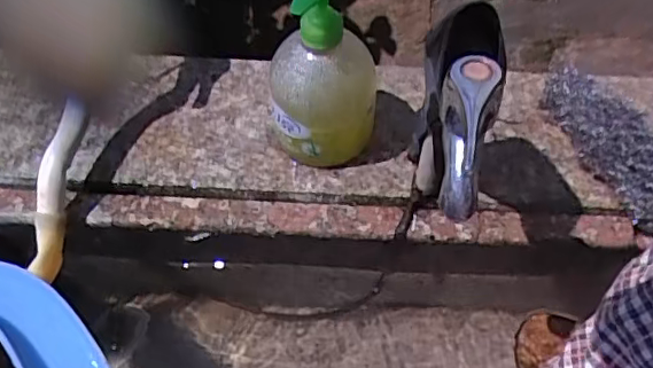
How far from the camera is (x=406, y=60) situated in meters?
1.282

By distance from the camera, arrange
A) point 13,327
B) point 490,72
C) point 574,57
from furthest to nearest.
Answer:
1. point 574,57
2. point 13,327
3. point 490,72

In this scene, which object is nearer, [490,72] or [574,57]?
[490,72]

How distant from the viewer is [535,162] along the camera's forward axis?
546 millimetres

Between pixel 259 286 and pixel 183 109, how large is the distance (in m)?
0.183

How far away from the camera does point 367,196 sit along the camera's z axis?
53.2cm

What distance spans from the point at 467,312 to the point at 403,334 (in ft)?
0.216

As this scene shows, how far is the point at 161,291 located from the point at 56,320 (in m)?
0.179

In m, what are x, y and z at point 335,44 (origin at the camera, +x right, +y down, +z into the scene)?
(0.007, -0.106, 0.479)

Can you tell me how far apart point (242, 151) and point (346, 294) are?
6.90 inches

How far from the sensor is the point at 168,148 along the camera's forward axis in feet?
1.847

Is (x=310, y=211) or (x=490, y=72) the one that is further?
(x=310, y=211)

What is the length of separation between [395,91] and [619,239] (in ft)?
0.759

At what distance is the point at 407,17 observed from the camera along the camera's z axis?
52.67 inches

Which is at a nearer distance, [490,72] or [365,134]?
[490,72]

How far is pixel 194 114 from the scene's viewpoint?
58.8 centimetres

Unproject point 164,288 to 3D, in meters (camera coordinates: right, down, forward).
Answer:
(-0.162, 0.104, 0.642)

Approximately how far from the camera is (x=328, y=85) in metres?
0.482

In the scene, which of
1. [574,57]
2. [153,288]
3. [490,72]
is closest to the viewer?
[490,72]

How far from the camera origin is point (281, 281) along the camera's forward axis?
1.999 ft

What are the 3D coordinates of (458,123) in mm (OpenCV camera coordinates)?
(64, -30, 309)

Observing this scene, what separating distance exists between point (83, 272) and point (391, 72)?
1.191 feet

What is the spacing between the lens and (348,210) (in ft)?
1.708
